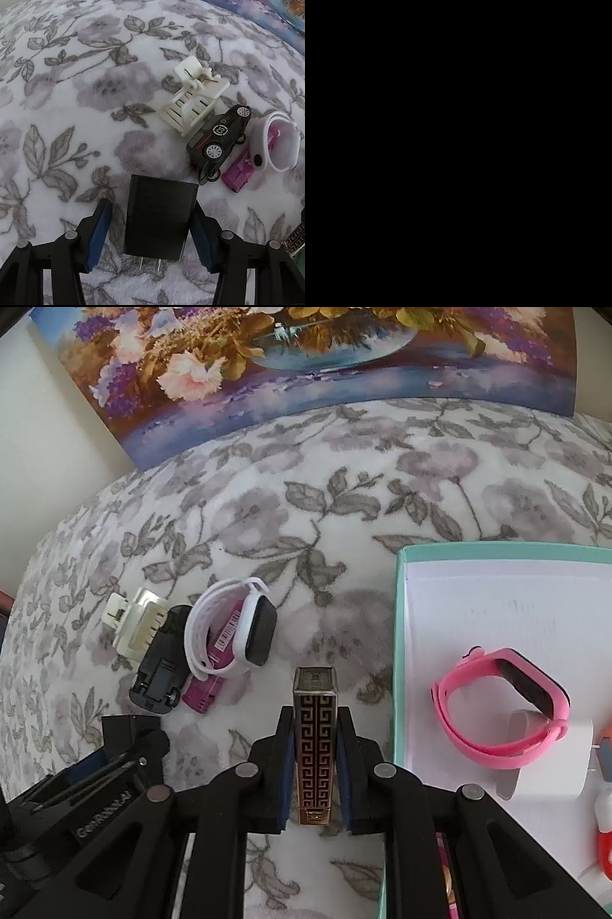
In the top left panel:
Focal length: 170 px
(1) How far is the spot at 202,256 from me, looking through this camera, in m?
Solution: approx. 0.071 m
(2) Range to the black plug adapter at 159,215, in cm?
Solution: approx. 9.4 cm
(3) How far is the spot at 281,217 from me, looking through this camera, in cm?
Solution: approx. 12.3 cm
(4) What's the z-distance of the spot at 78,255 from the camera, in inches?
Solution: approx. 2.3 in
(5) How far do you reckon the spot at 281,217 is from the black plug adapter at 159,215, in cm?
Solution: approx. 13.0 cm
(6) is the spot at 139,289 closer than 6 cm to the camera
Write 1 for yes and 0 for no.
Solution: 0
